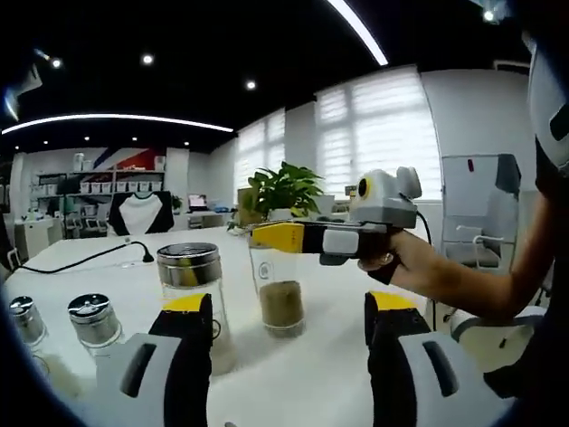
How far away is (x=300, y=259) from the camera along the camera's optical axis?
1.687ft

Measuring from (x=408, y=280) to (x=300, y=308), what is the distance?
12.6 centimetres

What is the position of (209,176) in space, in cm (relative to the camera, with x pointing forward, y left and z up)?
(529.1, 224.2, 108.4)

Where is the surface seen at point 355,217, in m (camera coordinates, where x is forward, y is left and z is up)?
(0.233, -0.091, -0.005)

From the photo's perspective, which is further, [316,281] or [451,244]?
[451,244]

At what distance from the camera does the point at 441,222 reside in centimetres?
154.2

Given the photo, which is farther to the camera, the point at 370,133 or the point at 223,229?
the point at 370,133

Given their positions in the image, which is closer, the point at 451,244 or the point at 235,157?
the point at 451,244

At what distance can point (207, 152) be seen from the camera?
5199mm

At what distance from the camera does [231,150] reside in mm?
4439

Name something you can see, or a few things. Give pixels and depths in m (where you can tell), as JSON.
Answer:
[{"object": "black cable", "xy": [85, 259]}, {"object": "metal lid", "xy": [189, 269], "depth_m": 0.117}, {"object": "white table", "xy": [329, 359], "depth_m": 0.146}, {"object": "potted plant", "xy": [284, 191], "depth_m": 0.899}, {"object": "seasoning bottle", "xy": [281, 299], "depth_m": 0.187}]

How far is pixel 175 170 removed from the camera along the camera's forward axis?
4487 millimetres

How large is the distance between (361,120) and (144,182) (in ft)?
15.901

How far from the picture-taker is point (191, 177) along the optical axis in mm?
4826

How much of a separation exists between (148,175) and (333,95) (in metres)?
4.549

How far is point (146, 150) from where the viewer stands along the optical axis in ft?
12.874

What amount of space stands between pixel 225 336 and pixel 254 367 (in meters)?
0.049

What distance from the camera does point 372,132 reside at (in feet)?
6.859
